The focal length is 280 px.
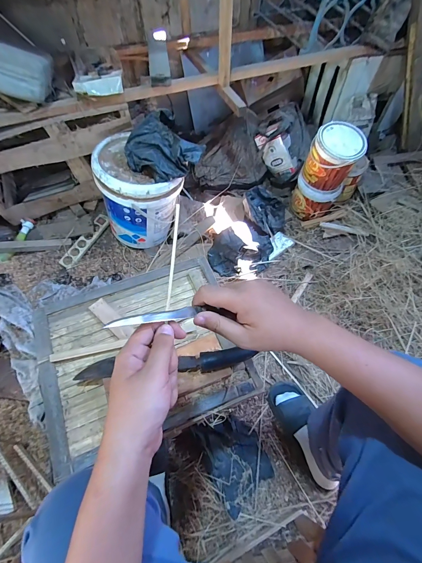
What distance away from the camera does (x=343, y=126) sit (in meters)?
1.023

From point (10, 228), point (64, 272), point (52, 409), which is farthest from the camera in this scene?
point (10, 228)

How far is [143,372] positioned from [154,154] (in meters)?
0.792

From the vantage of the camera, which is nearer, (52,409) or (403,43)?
(52,409)

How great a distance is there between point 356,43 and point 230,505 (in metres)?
1.738

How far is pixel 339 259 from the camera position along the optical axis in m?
1.103

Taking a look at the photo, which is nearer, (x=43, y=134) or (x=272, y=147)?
(x=43, y=134)

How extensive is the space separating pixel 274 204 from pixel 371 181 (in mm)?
525

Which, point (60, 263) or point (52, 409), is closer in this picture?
point (52, 409)

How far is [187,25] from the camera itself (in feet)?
3.751

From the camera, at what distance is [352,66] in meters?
1.202

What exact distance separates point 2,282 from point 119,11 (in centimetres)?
123.9

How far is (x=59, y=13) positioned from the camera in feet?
3.788

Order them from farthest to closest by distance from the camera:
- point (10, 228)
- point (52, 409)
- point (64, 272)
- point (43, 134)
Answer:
point (10, 228) > point (64, 272) > point (43, 134) > point (52, 409)

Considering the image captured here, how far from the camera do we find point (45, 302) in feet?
3.142

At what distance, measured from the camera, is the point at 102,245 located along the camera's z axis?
3.815ft

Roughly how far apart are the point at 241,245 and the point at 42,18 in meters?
1.265

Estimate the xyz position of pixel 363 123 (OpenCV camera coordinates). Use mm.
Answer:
(734, -760, 1328)

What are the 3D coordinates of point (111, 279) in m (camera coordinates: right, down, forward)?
(-0.369, -0.009, 1.028)

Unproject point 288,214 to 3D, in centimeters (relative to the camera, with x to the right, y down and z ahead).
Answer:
(35.5, -30.5, 126.1)

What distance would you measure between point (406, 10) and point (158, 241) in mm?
1314

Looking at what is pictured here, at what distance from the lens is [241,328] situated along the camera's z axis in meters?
0.322

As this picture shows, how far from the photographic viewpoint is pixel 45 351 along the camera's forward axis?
0.553m
